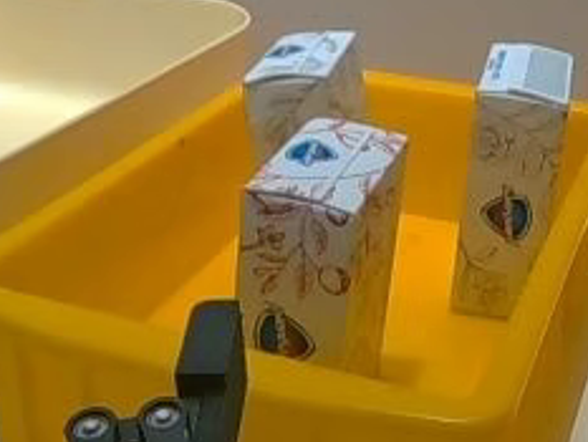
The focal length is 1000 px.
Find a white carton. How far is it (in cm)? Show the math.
Pixel: (523, 94)
Opposite edges: (495, 316), (529, 46)
Size in the image = √((529 − 495)² + (316 − 46)²) = 272 px
Real size ≈ 11.1 cm
Depth = focal length × real size ÷ size in the image = 1000 × 11.1 ÷ 272 = 40.8 cm
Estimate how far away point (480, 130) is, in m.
0.379
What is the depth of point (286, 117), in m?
0.385
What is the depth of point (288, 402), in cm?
25.2
